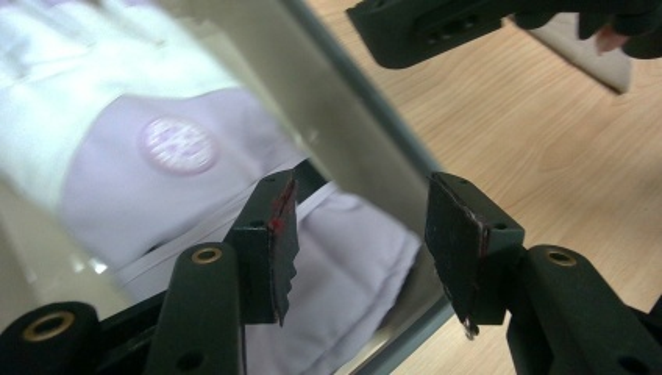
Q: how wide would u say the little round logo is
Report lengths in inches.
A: About 1 inch.
